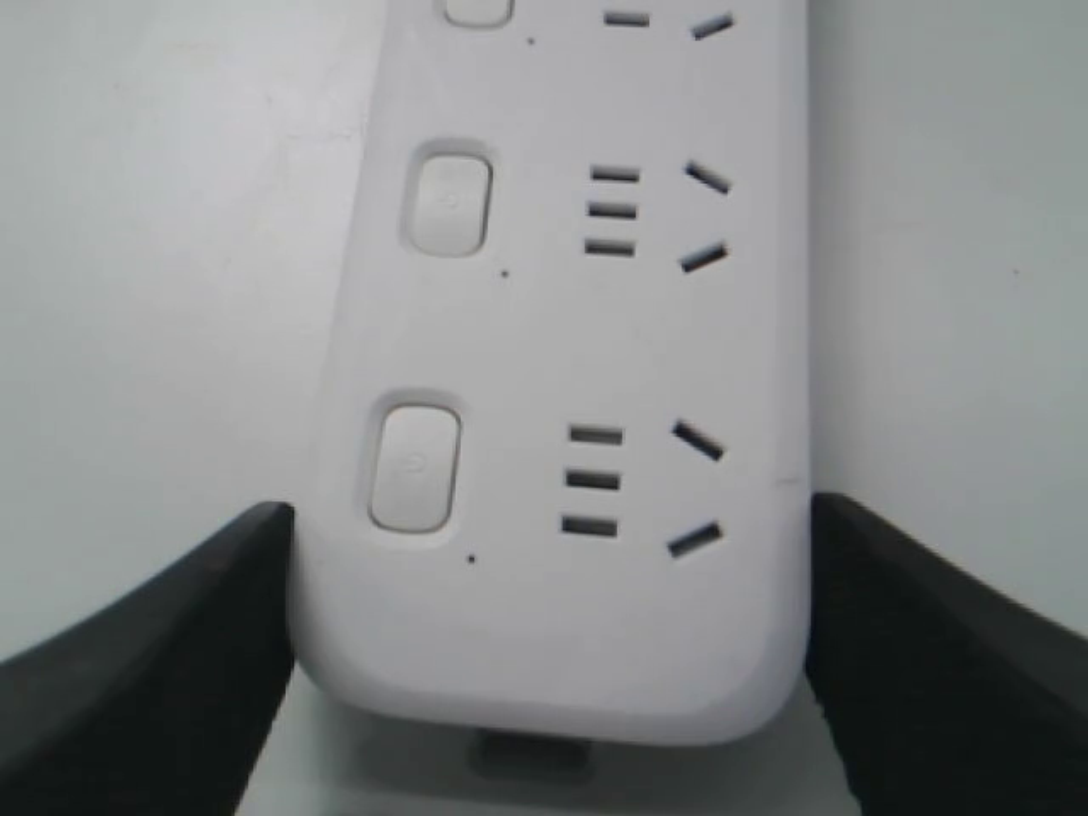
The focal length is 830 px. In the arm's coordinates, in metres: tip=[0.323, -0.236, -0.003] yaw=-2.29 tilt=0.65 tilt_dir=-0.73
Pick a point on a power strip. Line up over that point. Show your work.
Power strip: at (561, 340)
Going straight down, the gripper lands at: (550, 596)
Gap right in the image ≈ 0.001 m
Gap up in the image ≈ 0.032 m
Image right, in the arm's axes = (cos(yaw), sin(yaw)) = (cos(-2.29), sin(-2.29)) = (-0.659, -0.752)
Image up, in the arm's axes = (-sin(yaw), cos(yaw)) = (0.752, -0.659)
Move = gap right × image right + gap up × image up = 0.001 × (-0.659, -0.752) + 0.032 × (0.752, -0.659) = (0.023, -0.022) m
Goal = tip + move = (0.323, -0.236) + (0.023, -0.022) = (0.346, -0.258) m
Distance to move = √(0.023² + (-0.022)²) = 0.032 m
Lined up to begin with (within 0.02 m)? 0.032 ≥ 0.02, so no
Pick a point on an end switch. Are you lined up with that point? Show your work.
End switch: at (417, 464)
Going straight down, the gripper lands at: (550, 596)
Gap right in the image ≈ -0.017 m
Gap up in the image ≈ 0.015 m
Image right, in the arm's axes = (cos(yaw), sin(yaw)) = (cos(-2.29), sin(-2.29)) = (-0.659, -0.752)
Image up, in the arm's axes = (-sin(yaw), cos(yaw)) = (0.752, -0.659)
Move = gap right × image right + gap up × image up = -0.017 × (-0.659, -0.752) + 0.015 × (0.752, -0.659) = (0.022, 0.003) m
Goal = tip + move = (0.323, -0.236) + (0.022, 0.003) = (0.345, -0.233) m
Distance to move = √(0.022² + 0.003²) = 0.022 m
Lined up (within 0.02 m)? 0.022 ≥ 0.02, so no
